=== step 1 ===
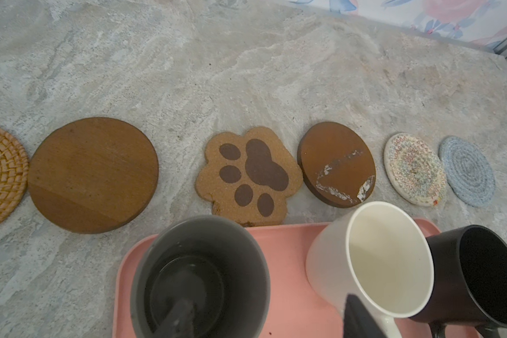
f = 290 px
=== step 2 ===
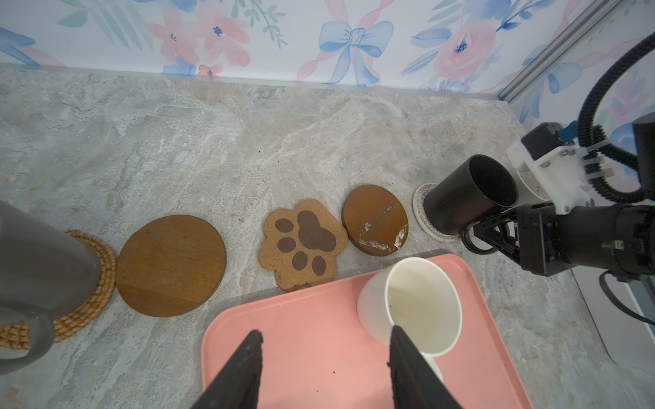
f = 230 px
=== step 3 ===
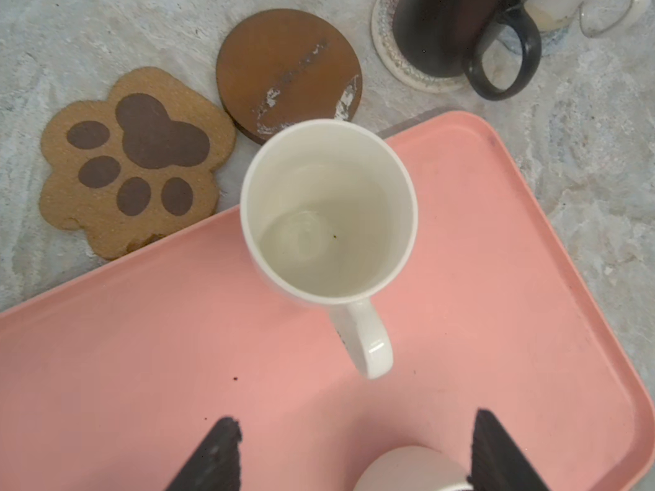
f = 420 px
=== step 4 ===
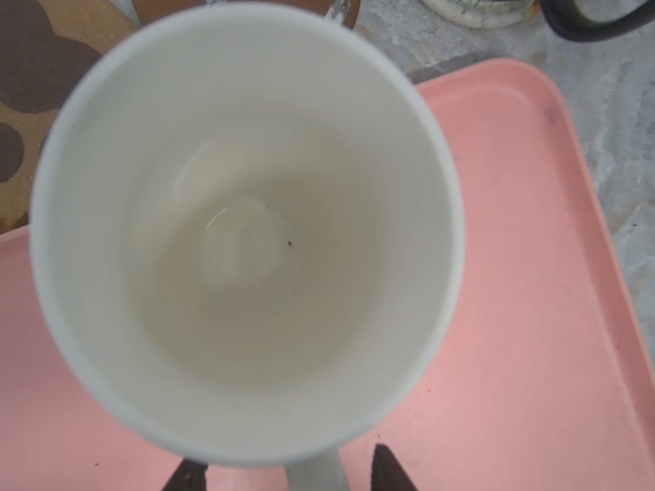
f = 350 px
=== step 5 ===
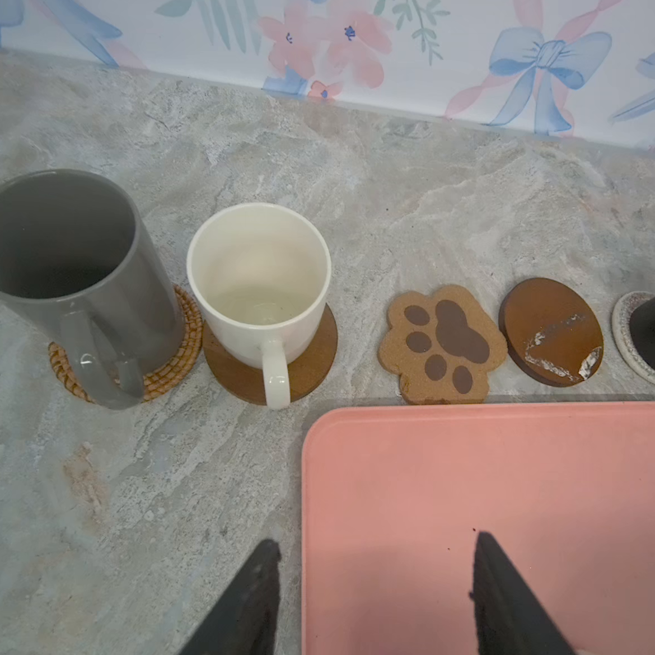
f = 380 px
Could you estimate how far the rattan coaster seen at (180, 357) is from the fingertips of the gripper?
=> 24.8 cm.
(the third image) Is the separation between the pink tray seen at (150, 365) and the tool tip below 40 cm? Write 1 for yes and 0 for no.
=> 1
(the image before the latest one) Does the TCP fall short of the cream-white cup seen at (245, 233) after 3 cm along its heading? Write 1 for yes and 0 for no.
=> 1
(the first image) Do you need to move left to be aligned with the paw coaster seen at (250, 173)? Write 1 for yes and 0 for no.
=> 1
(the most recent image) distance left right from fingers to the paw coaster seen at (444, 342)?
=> Right 6.6 cm.
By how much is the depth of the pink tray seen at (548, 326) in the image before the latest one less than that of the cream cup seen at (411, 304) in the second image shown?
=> 9.3 cm.
